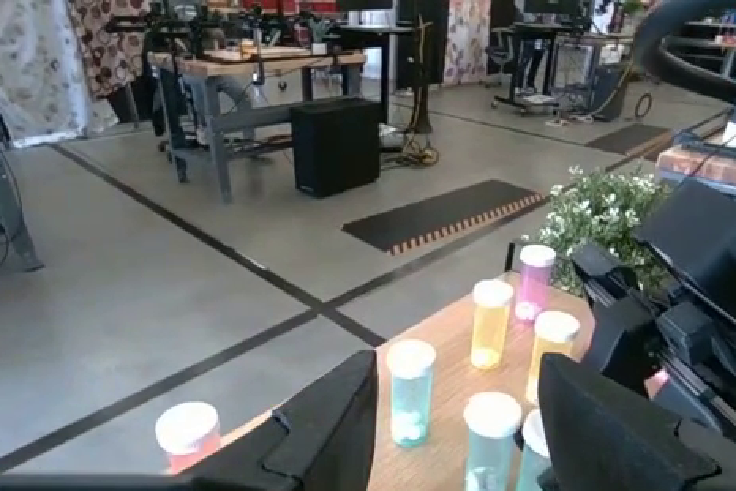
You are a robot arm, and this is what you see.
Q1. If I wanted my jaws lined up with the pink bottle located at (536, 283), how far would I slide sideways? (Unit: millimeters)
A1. For the pink bottle located at (536, 283): 80 mm to the right.

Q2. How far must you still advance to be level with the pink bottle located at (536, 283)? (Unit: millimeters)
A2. The pink bottle located at (536, 283): 289 mm.

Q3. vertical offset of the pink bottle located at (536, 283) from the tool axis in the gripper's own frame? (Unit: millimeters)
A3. The up/down offset of the pink bottle located at (536, 283) from the tool axis, in the gripper frame, is 80 mm down.

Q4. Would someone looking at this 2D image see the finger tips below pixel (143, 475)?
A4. No.

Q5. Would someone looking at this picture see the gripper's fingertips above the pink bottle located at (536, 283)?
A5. No.

